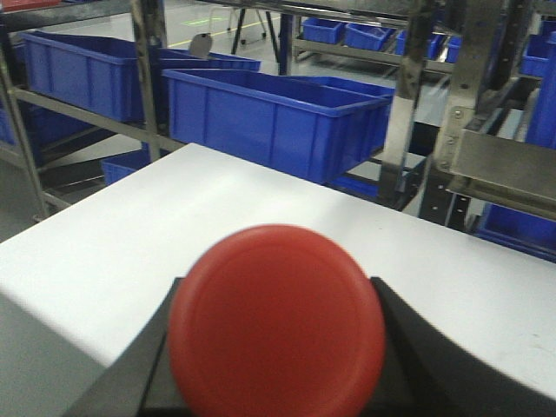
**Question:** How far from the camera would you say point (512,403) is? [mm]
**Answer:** 65 mm

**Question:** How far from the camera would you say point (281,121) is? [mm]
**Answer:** 911 mm

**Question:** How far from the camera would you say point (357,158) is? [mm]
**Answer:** 1056 mm

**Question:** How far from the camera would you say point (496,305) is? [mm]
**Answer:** 579 mm

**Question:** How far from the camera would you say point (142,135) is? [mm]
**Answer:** 1175 mm

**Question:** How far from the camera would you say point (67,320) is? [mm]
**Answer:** 540 mm

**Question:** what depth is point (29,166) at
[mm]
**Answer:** 1599 mm

